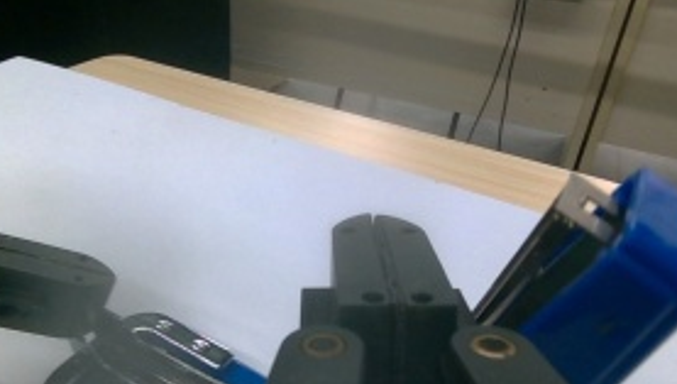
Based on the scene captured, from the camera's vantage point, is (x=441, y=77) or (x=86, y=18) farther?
(x=441, y=77)

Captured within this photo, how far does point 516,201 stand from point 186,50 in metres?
0.948

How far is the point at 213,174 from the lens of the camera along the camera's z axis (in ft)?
1.031

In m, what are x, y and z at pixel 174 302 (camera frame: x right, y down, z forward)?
(-0.071, 0.048, 0.225)

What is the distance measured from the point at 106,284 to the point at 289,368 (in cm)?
12.1

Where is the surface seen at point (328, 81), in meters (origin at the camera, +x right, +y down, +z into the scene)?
(-0.028, -0.310, 1.534)

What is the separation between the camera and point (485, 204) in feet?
0.976

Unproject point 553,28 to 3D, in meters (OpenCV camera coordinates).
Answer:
(0.492, -0.373, 1.249)

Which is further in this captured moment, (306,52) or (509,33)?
(306,52)

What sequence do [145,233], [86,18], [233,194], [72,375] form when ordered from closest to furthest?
1. [72,375]
2. [145,233]
3. [233,194]
4. [86,18]

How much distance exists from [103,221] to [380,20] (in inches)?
48.26

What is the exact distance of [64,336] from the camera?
0.538 ft

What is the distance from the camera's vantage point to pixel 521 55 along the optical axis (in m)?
1.300

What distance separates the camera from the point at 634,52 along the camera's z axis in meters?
1.215

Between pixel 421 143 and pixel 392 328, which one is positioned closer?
pixel 392 328

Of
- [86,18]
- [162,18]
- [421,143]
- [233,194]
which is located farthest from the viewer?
[162,18]

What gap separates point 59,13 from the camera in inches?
33.28

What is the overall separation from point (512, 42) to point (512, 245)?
1.128 m

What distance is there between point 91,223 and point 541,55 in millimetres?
1231

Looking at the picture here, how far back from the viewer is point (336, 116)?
1.448 feet

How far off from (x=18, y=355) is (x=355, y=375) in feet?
0.621

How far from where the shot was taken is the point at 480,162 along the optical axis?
38.3 cm

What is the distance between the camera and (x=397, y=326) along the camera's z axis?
7.5 centimetres
